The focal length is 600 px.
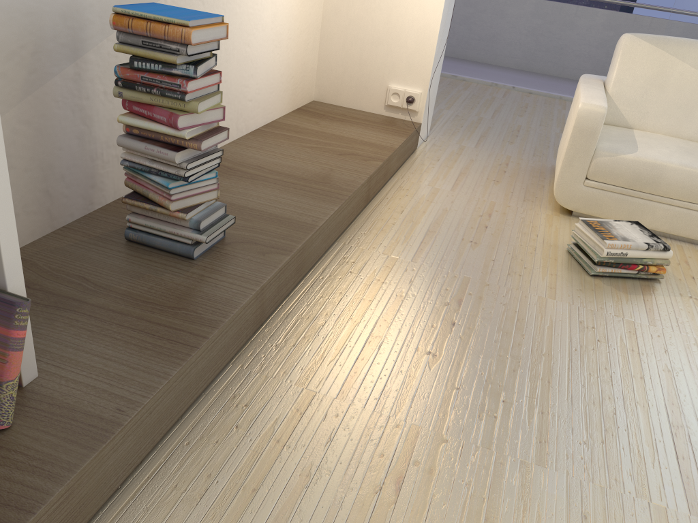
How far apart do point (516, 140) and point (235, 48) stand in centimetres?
227

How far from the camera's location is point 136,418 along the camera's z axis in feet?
4.20

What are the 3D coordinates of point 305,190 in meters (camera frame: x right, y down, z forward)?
(-0.18, -0.29, 2.48)

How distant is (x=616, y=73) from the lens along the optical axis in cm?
326

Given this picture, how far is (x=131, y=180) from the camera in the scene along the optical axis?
6.22 feet

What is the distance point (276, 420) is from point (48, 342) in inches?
22.8

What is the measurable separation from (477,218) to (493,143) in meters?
1.40

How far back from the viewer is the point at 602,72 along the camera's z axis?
657cm

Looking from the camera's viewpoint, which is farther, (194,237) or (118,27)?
(194,237)

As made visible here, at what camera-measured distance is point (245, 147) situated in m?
2.86

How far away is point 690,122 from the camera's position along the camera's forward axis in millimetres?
3192

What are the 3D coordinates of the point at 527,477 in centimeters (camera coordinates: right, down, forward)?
(43, 53, 147)

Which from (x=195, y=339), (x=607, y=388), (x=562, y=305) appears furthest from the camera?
(x=562, y=305)

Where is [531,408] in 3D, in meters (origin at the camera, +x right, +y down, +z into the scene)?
(0.51, 0.42, 1.70)

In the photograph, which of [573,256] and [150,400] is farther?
[573,256]

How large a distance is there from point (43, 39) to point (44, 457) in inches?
45.6

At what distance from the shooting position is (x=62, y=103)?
1809mm

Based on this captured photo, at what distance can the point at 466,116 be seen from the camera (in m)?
4.66

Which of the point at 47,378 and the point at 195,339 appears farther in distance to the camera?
the point at 195,339

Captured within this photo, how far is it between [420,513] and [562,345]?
2.99 feet

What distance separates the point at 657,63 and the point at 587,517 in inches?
105

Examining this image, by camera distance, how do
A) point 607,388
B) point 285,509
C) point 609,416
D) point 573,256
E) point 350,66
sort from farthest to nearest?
point 350,66
point 573,256
point 607,388
point 609,416
point 285,509

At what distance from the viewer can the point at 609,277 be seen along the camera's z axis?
251 cm
